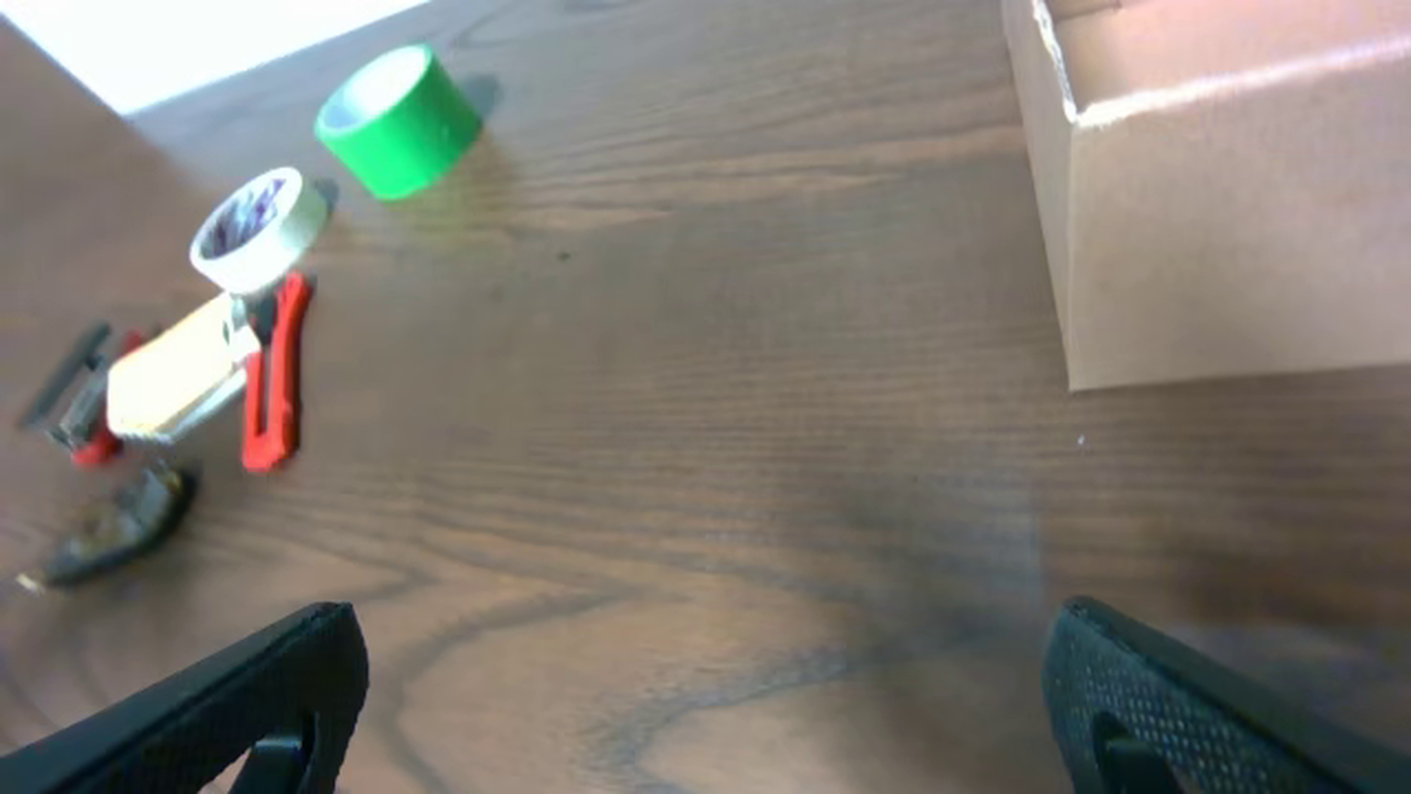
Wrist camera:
Should the camera pan right to bring the green roll at pixel x=400, y=122 to the centre of the shot? -> No.
Splitting the photo down the middle, which half would be safe to throw away if the green roll at pixel x=400, y=122 is needed, right or left? -> Right.
When adding a border on one side to centre the packing-tape roll at pixel x=256, y=234, which side is left without a border, left or right? -> Right.
